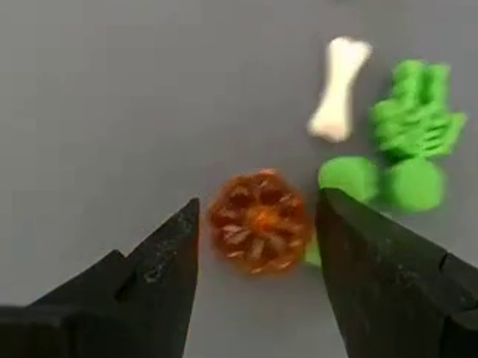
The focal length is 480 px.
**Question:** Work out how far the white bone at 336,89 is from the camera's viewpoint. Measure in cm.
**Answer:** about 11.2 cm

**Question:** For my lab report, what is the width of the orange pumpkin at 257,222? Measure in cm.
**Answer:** about 2.3 cm

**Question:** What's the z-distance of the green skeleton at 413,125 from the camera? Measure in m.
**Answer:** about 0.108 m

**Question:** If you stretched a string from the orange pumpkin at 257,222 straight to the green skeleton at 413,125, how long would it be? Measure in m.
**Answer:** about 0.041 m

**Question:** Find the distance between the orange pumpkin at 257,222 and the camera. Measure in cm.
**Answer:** about 10.6 cm

